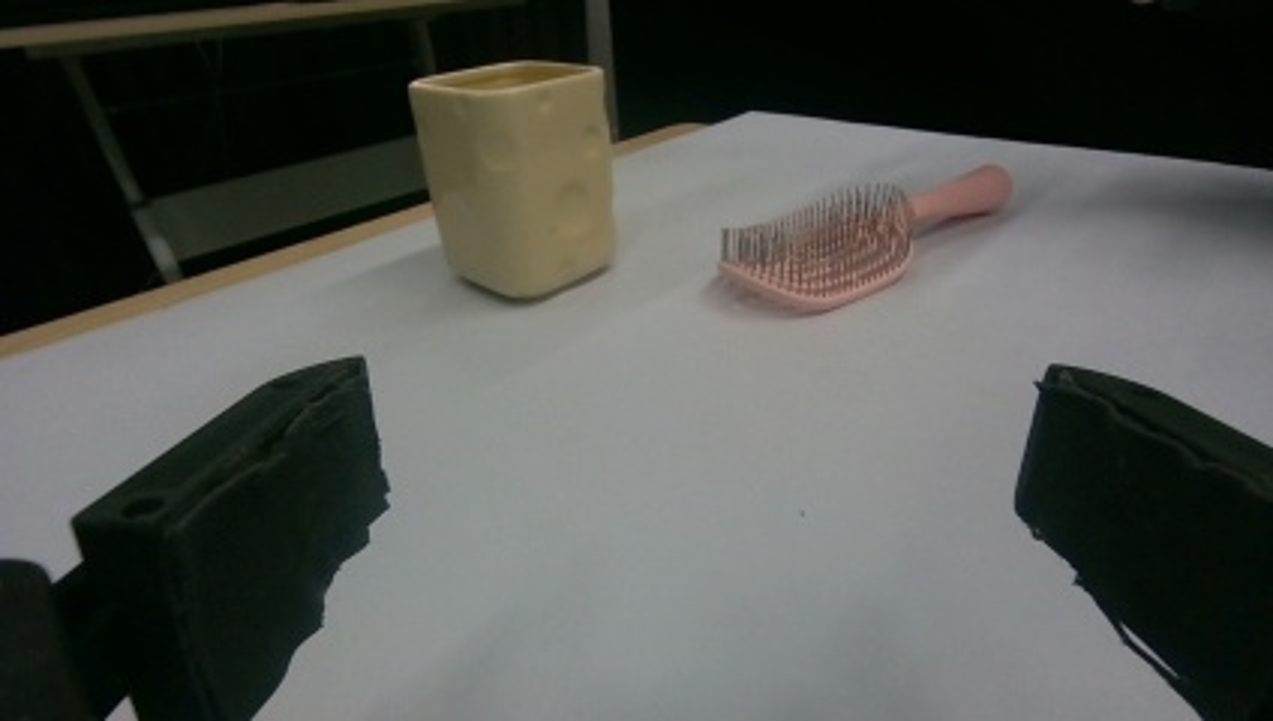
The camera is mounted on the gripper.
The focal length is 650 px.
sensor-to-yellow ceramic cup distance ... 31.9 cm.
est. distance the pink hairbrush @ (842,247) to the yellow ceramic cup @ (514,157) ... 18.7 cm.
